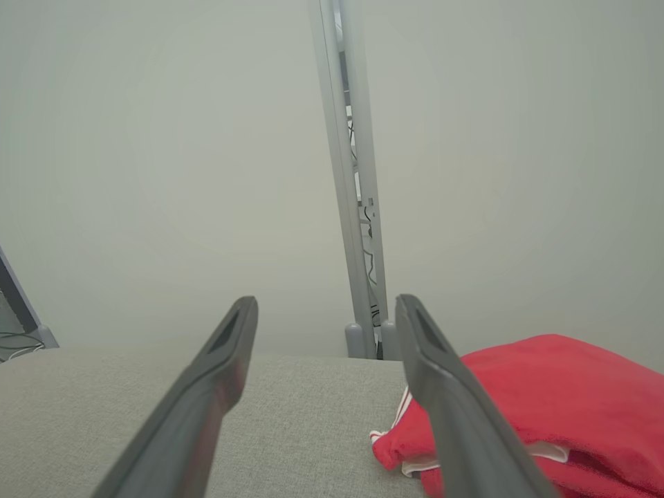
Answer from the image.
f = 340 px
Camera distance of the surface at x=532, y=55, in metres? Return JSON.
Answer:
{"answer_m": 0.479}
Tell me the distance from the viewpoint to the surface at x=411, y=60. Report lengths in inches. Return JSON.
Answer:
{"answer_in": 20.4}
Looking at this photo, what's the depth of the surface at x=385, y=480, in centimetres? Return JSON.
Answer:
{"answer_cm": 26.0}
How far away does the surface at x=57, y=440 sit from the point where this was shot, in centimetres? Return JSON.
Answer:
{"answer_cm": 33.9}
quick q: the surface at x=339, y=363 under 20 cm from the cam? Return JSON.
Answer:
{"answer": false}
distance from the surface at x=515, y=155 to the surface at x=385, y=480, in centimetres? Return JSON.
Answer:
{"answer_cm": 49.2}
